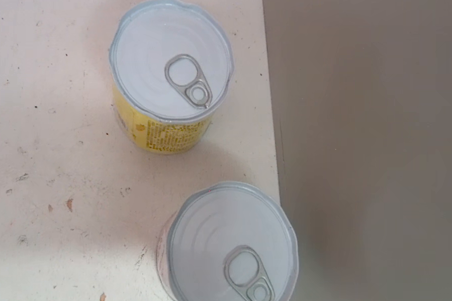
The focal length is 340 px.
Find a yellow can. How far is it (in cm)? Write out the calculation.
Pixel: (172, 62)
Edge pixels: (109, 60), (226, 93)
Apparent size = sqrt((226 - 109)^2 + (93 - 60)^2) = 122 px
Real size ≈ 7.0 cm
Depth = focal length * real size / apparent size = 340 * 7.0 / 122 = 19.5 cm
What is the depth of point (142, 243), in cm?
23.2
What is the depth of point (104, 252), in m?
0.226
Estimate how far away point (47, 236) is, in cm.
22.1
